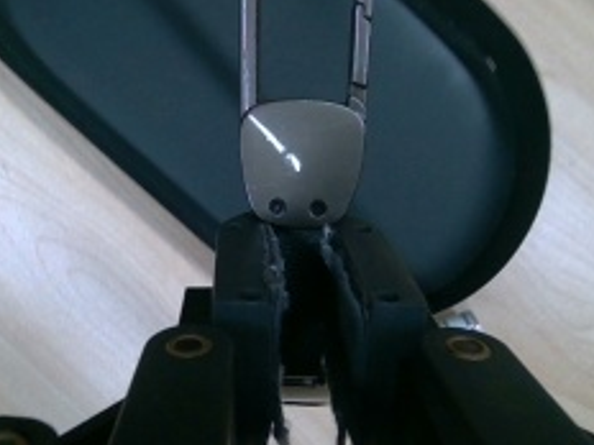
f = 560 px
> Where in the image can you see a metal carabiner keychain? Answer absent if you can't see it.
(305, 126)
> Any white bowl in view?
no
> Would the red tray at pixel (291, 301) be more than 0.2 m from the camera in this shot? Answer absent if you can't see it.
absent
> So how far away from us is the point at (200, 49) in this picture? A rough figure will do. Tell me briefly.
Roughly 0.26 m from the viewpoint.
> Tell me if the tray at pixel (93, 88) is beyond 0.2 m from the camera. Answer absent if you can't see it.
yes
